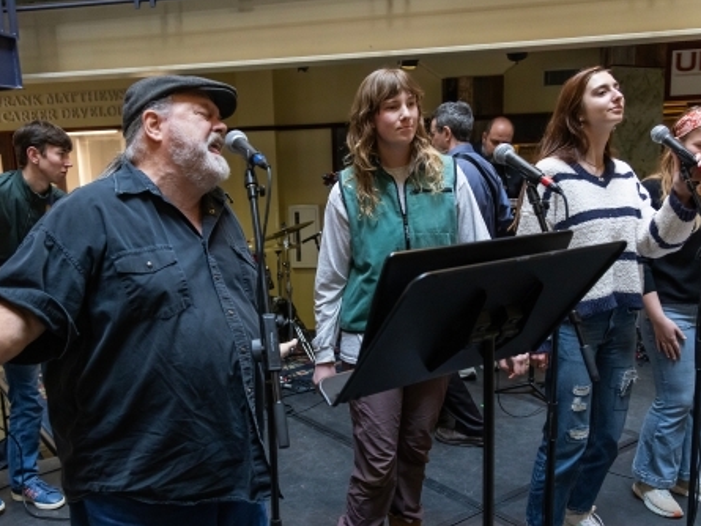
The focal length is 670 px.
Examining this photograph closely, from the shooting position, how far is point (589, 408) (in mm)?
2353

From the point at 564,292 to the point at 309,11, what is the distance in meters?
3.31

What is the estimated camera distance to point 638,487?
3.15m

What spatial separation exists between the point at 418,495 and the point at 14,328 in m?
1.63

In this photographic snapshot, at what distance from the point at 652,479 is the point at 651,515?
6.2 inches

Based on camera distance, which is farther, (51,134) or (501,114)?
(501,114)

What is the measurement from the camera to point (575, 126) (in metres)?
2.35

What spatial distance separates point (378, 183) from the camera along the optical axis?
2196mm

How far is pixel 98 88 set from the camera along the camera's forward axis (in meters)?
6.16

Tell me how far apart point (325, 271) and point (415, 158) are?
474 mm

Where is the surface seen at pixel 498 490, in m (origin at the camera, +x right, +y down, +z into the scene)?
(0.71, 1.10, 3.26)

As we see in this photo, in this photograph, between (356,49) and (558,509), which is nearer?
(558,509)

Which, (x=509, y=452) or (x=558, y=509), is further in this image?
(x=509, y=452)

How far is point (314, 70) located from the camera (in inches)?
263

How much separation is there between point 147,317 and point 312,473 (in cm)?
241

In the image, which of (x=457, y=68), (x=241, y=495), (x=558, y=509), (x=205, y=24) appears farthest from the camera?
(x=457, y=68)

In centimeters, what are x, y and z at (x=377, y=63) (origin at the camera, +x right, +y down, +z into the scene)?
(19, -146, 503)

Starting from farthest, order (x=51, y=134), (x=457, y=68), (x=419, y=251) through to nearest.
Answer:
(x=457, y=68)
(x=51, y=134)
(x=419, y=251)

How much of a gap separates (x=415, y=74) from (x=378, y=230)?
188 inches

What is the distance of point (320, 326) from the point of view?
2.26 m

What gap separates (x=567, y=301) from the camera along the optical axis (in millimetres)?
1492

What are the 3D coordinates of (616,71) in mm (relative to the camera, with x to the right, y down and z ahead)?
(2190, -1578, 5802)

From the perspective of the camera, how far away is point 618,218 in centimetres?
232
